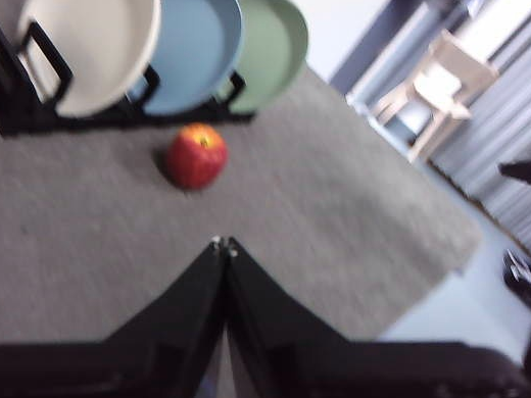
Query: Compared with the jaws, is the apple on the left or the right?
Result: Left
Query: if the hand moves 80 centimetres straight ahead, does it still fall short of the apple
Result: No
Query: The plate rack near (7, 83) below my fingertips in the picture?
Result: No
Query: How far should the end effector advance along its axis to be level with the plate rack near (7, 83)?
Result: About 36.8 centimetres
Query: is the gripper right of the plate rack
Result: Yes
